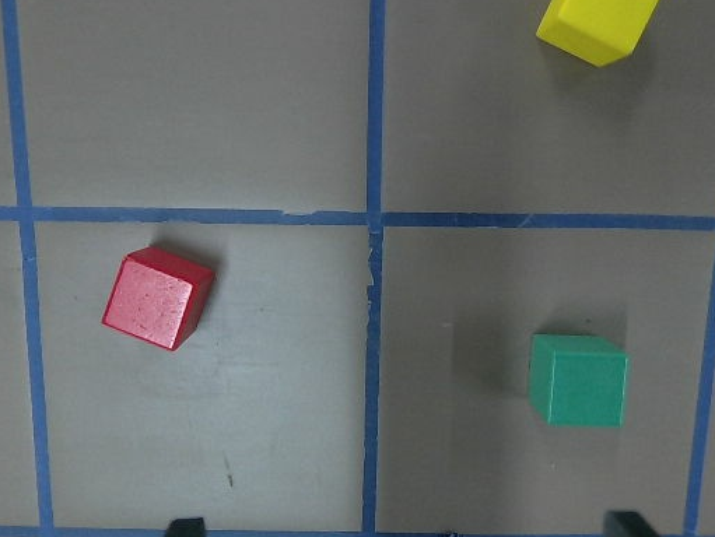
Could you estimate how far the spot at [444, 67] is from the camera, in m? 0.432 m
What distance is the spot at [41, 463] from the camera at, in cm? 47.1 cm
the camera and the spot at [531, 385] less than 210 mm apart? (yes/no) no
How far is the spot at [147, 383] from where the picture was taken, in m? 0.463 m
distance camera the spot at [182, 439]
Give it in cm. 46.9 cm
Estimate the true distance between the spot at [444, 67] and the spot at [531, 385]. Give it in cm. 22.6 cm
